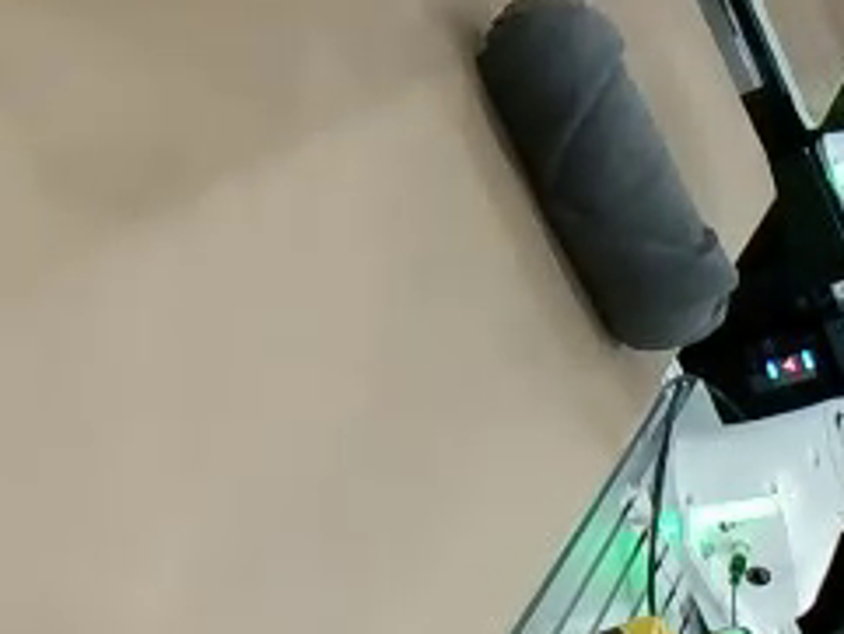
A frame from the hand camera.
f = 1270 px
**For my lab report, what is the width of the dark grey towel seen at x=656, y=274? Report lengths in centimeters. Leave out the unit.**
8

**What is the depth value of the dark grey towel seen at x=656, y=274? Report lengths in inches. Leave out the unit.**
27

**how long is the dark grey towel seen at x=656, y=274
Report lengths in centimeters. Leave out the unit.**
21

